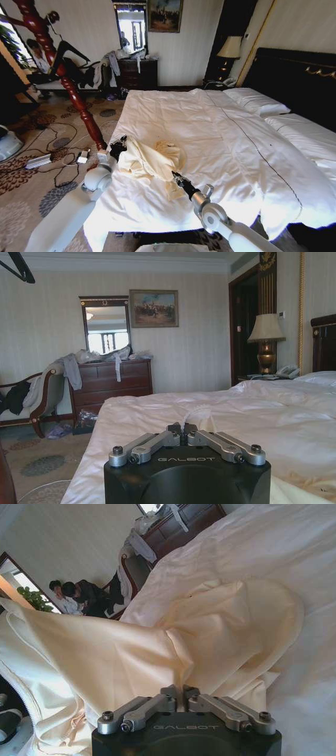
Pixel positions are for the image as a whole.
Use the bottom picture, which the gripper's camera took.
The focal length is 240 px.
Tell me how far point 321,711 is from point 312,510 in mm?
555

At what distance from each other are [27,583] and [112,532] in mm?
1984

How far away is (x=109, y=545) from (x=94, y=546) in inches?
10.40

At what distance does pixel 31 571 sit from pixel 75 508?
1457 mm

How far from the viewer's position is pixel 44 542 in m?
3.846

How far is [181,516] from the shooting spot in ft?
9.438

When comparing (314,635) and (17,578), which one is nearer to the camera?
(314,635)

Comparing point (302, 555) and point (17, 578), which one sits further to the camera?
point (17, 578)

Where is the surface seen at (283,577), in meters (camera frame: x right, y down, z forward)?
(0.212, -0.097, 0.433)

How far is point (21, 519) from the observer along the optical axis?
371.8 cm

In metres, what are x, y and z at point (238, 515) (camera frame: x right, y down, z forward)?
(0.382, -0.618, 1.285)

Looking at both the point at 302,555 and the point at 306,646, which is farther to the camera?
the point at 302,555

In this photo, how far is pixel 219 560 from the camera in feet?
2.510

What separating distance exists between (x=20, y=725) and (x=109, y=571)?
8.625ft

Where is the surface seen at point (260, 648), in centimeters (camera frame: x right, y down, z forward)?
(11.3, 2.3, 28.7)

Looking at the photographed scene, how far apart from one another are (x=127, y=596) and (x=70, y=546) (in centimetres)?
145.1

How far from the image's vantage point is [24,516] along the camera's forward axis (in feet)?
12.081

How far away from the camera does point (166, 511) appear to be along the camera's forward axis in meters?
2.905

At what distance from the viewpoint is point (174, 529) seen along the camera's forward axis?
296.4 centimetres

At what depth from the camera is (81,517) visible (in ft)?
11.636

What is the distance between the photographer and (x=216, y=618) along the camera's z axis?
307 millimetres

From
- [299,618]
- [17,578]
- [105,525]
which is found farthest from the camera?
[17,578]

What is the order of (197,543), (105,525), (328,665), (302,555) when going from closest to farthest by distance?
(328,665) < (302,555) < (197,543) < (105,525)
